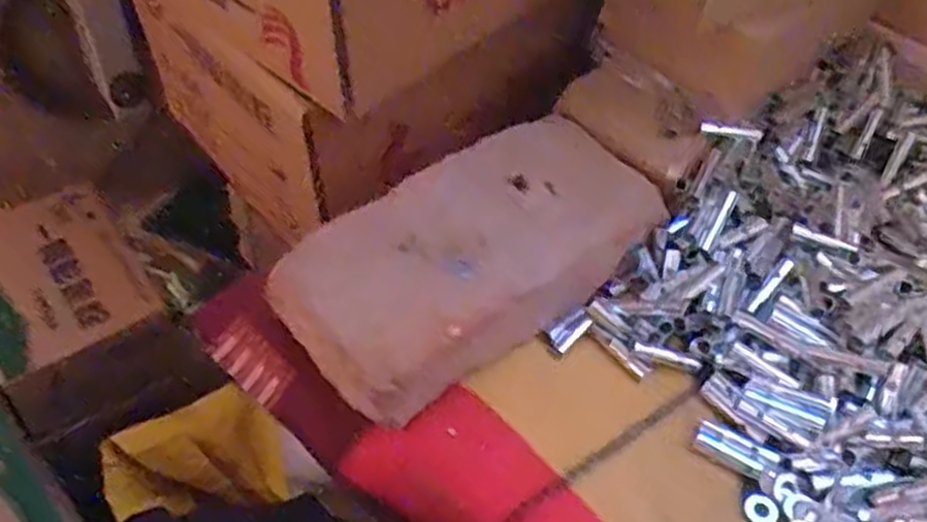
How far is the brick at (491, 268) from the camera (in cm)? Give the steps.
Opposite edges: (311, 361), (612, 156)
Actual span ~ 21.5 cm
Apparent span = sqrt((612 - 311)**2 + (361 - 156)**2) = 364 px
Focal length ~ 810 px
Distance from the camera = focal length * actual span / apparent span = 810 * 21.5 / 364 = 47.8 cm
